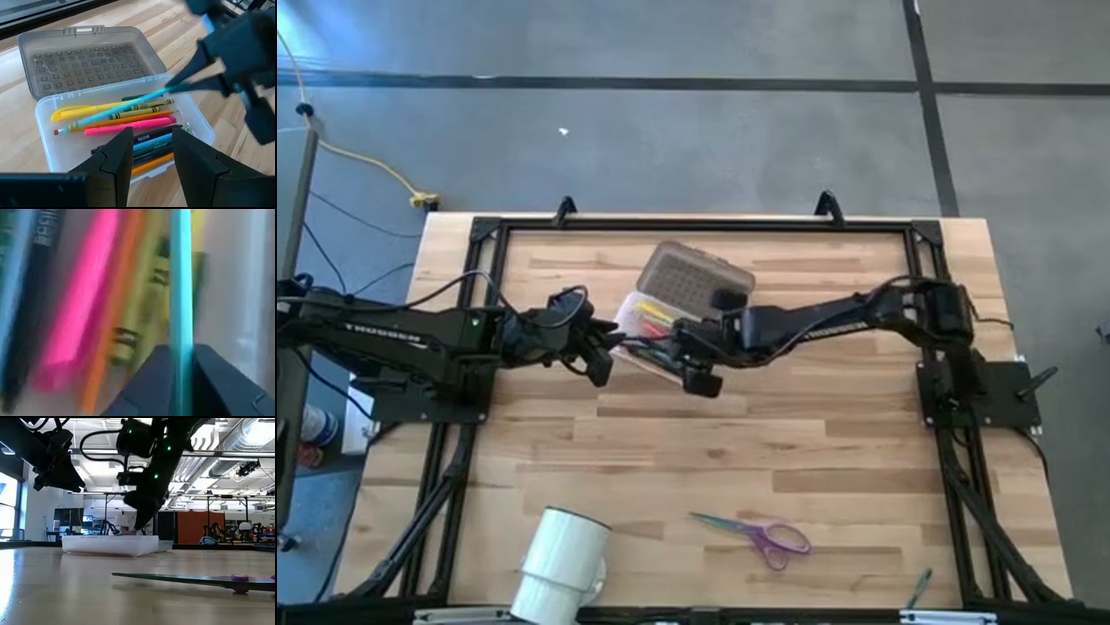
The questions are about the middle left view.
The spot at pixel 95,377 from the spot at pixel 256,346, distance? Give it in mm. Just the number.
88

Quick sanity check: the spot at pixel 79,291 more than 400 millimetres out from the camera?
No.

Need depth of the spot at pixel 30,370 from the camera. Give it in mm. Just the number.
157

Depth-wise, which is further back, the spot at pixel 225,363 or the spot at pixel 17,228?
spot at pixel 17,228

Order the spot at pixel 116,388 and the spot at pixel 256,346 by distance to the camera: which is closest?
spot at pixel 116,388

